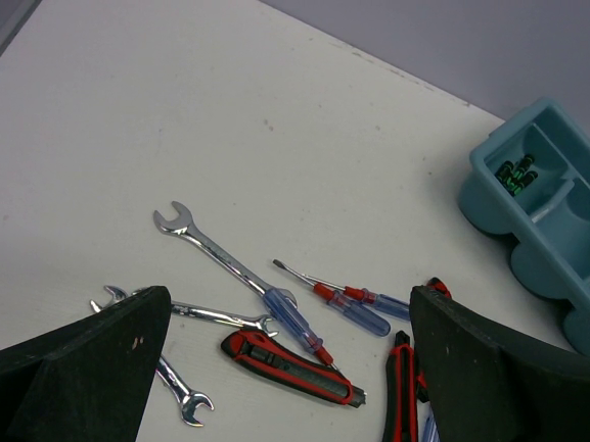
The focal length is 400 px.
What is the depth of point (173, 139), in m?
0.47
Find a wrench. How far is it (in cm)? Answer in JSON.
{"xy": [189, 398], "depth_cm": 36.6}
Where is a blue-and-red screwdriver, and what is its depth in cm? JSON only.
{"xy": [353, 310], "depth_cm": 46.0}
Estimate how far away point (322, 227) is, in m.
0.50
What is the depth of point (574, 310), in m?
0.55
